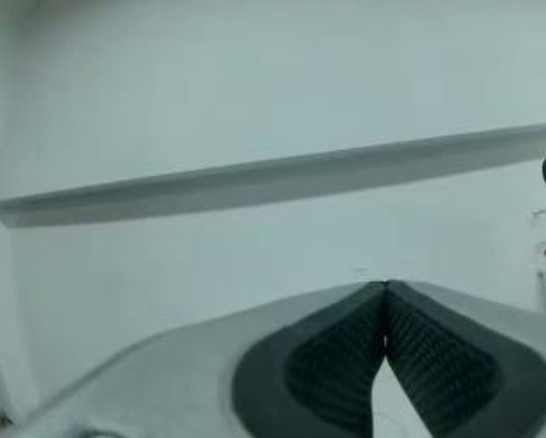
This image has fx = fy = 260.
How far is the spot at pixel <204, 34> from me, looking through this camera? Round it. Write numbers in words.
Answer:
Forty-eight inches
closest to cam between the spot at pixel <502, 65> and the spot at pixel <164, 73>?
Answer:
The spot at pixel <502, 65>
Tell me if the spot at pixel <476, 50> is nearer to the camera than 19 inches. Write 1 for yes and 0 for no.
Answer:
0
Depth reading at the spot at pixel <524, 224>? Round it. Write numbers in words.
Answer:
Thirty-five inches
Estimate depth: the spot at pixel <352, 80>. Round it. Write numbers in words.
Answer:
Forty inches
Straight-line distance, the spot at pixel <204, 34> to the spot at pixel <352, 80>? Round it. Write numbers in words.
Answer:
Thirty-two inches
